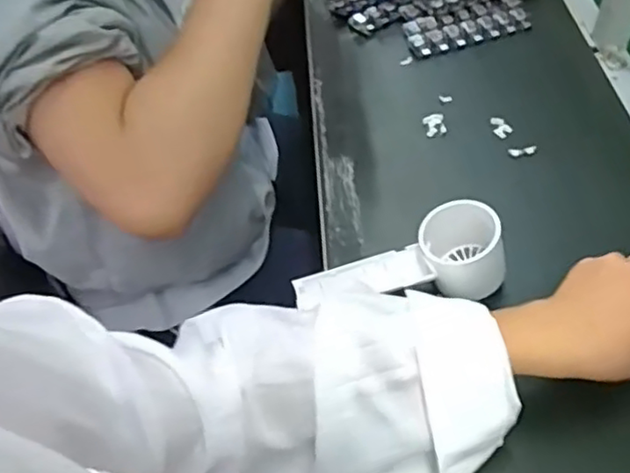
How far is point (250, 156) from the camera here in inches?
28.81

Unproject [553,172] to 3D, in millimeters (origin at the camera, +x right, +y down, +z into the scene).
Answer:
(215, -58, 561)

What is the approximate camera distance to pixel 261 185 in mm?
730

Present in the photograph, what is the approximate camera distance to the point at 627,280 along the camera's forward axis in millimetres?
376

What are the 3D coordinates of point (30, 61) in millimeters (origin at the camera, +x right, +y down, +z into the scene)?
(-175, -109, 447)

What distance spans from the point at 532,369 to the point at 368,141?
29.7 cm

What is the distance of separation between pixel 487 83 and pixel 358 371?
38.9cm

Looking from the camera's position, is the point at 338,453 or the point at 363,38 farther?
the point at 363,38

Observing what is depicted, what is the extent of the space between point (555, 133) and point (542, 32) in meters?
0.178

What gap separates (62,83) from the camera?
470 millimetres

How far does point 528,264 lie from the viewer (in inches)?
20.54

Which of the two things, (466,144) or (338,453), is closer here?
(338,453)

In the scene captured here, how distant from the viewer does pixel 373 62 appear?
690 millimetres

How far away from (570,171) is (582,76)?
14.7 centimetres

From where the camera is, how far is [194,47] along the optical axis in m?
0.483

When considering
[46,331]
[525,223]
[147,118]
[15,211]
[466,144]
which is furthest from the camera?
[15,211]

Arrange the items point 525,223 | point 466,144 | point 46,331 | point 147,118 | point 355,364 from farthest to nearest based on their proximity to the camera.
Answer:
1. point 466,144
2. point 525,223
3. point 147,118
4. point 355,364
5. point 46,331

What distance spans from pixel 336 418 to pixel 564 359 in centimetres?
13.9

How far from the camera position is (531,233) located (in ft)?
1.745

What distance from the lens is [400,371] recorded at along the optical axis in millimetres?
373

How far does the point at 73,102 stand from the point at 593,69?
49.6 centimetres

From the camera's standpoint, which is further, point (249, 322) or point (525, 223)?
point (525, 223)

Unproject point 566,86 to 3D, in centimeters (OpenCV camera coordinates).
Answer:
(25.2, -15.0, 62.7)
